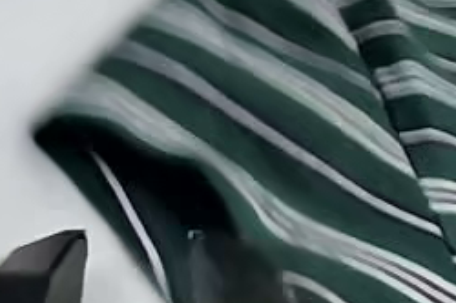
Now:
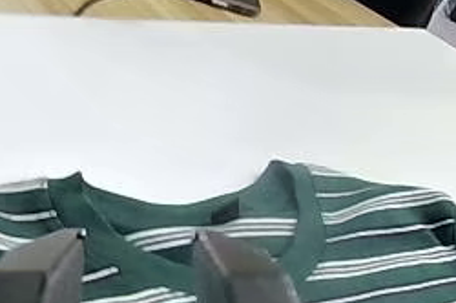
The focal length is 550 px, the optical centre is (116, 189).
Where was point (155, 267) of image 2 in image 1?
out of view
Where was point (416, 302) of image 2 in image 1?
out of view
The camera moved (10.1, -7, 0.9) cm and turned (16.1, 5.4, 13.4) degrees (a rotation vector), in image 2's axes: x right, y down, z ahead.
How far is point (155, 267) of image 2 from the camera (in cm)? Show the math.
In image 1: out of view, so can't triangulate
Estimated depth ≈ 23.7 cm
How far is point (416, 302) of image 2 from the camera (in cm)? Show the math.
In image 1: out of view, so can't triangulate
Estimated depth ≈ 26.8 cm
